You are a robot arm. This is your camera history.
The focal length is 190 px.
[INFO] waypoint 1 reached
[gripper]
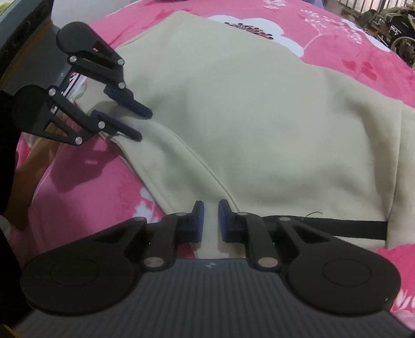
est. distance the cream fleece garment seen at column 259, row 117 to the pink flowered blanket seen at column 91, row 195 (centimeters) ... 19.7
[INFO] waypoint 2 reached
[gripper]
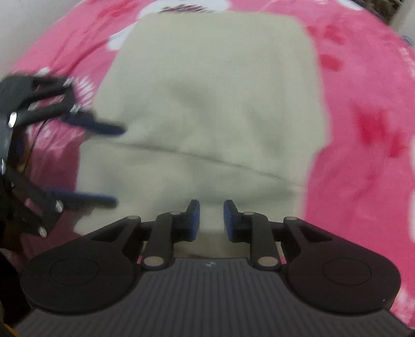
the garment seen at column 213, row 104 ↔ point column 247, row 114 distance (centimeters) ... 3.3
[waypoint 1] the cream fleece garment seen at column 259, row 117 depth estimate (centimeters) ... 17.6
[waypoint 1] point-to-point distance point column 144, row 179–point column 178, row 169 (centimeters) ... 3.4
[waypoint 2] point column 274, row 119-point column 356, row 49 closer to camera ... point column 274, row 119
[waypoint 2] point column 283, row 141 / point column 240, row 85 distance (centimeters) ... 6.7
